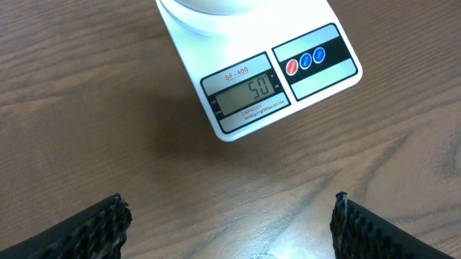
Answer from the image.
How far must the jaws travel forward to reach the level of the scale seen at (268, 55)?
The forward offset of the scale from the gripper's fingertips along the tool axis is 15.4 cm.
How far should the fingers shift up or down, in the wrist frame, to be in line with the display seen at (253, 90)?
In the gripper frame, the vertical correction needed to align with the display seen at (253, 90) is 1.1 cm up.
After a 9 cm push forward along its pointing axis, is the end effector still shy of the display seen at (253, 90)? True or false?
true
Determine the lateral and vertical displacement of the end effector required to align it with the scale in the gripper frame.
To face the scale head-on, the hand should translate 3.3 cm right and 3.9 cm up.
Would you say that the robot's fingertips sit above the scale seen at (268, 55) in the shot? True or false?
False.
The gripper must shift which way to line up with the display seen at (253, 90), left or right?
To grasp the display seen at (253, 90), the jaws have to slide right.
